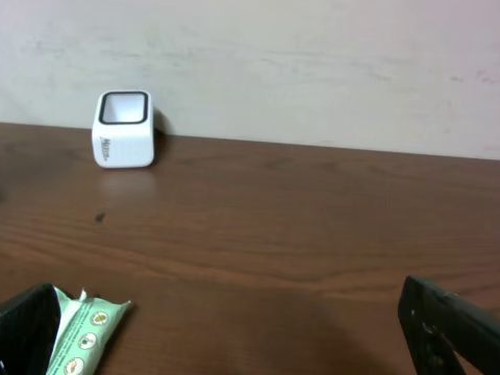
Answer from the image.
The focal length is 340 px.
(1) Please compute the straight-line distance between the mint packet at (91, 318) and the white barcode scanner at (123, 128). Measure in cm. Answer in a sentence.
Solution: The mint packet at (91, 318) and the white barcode scanner at (123, 128) sit about 29.9 centimetres from each other.
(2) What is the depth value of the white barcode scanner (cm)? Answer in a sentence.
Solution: From the lens, the white barcode scanner is about 48.7 centimetres away.
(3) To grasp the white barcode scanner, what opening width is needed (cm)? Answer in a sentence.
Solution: The width across the white barcode scanner works out to 8.8 centimetres.
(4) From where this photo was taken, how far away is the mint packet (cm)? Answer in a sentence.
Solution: The picture puts the mint packet at a depth of 25.4 centimetres.
